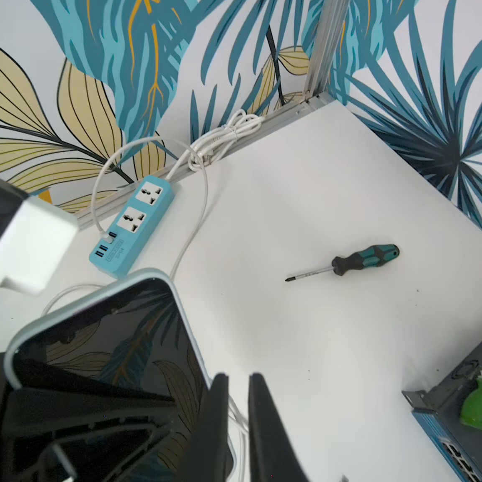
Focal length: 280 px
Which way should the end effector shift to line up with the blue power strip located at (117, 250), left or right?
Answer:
left
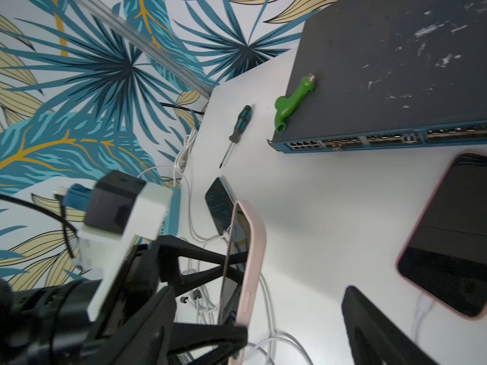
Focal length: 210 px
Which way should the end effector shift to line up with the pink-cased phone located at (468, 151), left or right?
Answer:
right
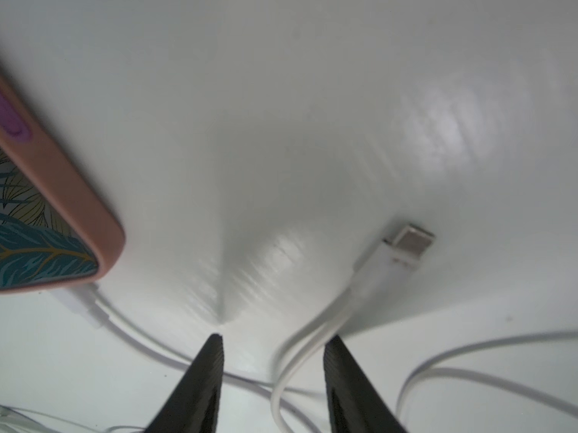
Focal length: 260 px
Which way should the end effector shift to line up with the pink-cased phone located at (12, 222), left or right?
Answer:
left
